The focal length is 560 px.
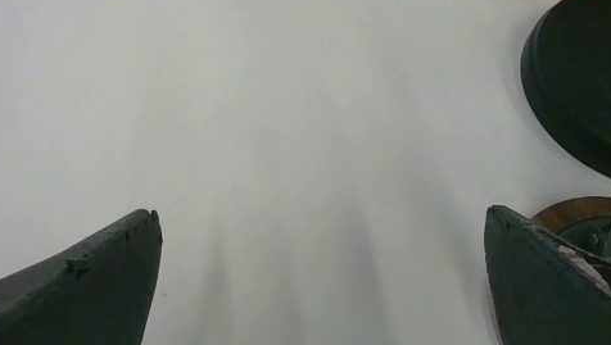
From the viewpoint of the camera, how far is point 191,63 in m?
0.266

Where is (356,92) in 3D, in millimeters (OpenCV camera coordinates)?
(24, -37, 255)

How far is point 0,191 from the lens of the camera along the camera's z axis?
0.766 feet

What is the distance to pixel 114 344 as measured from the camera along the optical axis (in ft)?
0.388

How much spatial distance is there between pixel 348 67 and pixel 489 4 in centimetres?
8.7

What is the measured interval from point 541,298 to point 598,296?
0.078ft

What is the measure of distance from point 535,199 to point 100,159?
184mm

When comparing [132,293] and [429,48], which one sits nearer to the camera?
[132,293]

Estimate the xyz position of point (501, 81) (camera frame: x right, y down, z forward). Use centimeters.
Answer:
(9.3, -4.3, 25.7)

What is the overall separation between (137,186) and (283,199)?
6.1 centimetres

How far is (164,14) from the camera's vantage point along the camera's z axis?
28.2cm

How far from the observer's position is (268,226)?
22.3 cm

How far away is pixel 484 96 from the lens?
0.829 feet

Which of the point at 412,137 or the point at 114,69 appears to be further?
the point at 114,69

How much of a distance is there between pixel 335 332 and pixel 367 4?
16.8 centimetres

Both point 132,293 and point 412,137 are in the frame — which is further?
point 412,137

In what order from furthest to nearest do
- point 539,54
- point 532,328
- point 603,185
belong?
point 539,54 > point 603,185 > point 532,328

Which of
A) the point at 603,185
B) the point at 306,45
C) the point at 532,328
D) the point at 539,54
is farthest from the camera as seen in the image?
the point at 306,45

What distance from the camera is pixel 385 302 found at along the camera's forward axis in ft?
0.680

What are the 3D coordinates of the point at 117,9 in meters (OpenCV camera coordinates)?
(-0.096, -0.083, 0.284)

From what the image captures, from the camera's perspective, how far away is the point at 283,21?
27.8 centimetres

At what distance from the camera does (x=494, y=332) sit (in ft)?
0.657

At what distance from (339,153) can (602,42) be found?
13.3cm
